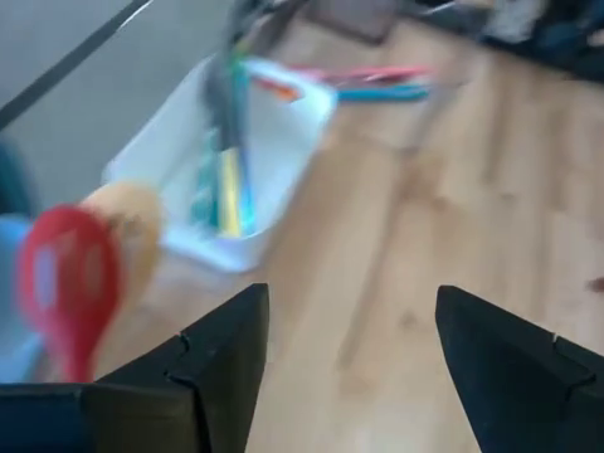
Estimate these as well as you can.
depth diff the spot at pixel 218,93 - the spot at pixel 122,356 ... 2.7 in
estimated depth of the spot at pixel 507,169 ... 18.9 in
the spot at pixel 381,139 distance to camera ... 19.2 in
